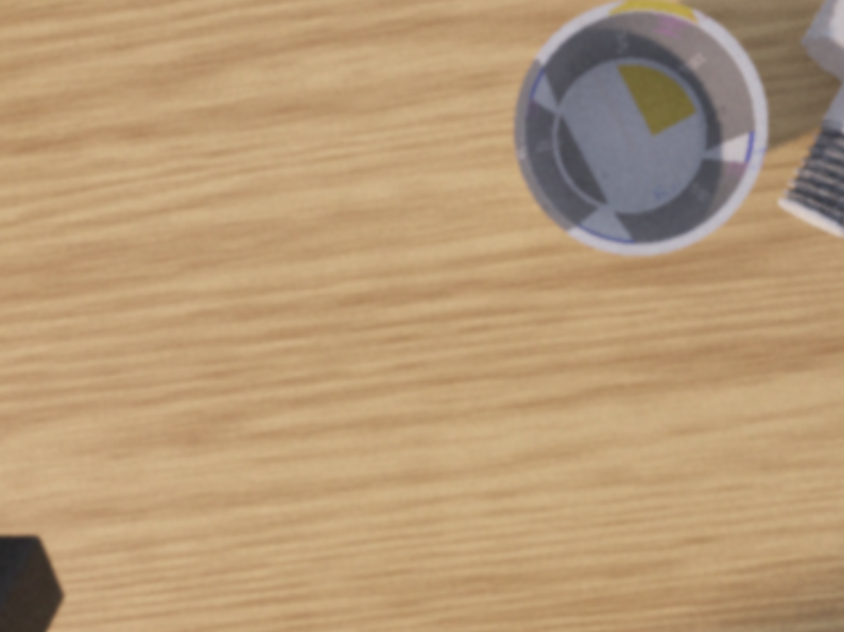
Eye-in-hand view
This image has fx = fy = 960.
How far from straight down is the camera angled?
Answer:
~11°.
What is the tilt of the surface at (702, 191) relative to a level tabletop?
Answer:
~78°.
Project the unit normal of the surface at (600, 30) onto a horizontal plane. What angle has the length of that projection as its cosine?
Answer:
~11°.
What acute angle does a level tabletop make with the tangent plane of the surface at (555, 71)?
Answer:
~79°.
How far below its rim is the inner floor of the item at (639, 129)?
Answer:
~4 cm.
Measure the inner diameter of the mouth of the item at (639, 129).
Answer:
~5 cm.
